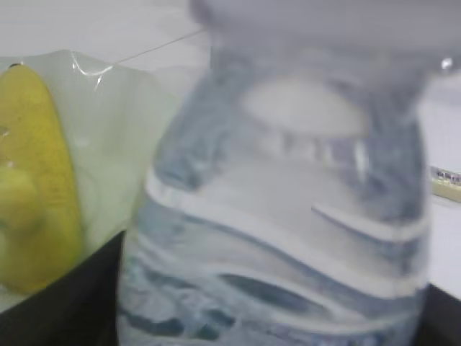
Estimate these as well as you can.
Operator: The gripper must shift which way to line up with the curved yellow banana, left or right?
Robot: I'm going with left.
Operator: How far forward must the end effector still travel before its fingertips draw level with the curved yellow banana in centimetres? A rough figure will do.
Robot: That'd be 2 cm.
